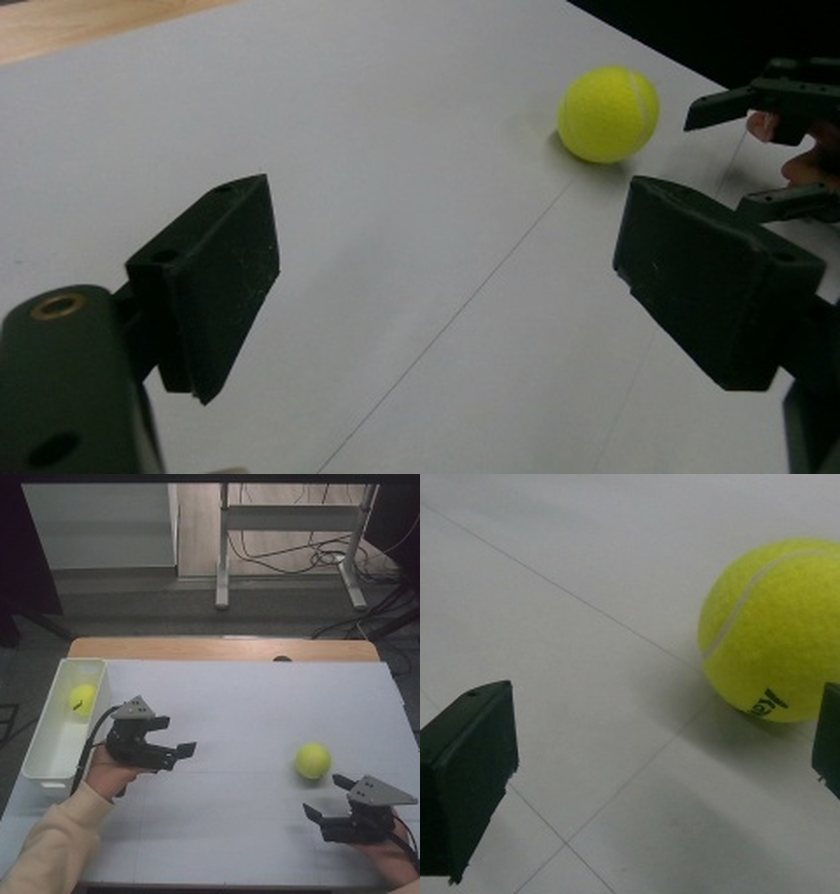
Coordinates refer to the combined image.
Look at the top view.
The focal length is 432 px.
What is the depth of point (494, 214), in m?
0.274
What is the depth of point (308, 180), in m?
0.254
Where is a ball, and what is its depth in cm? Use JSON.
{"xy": [607, 113], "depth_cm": 28.1}
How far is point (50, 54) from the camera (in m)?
0.271
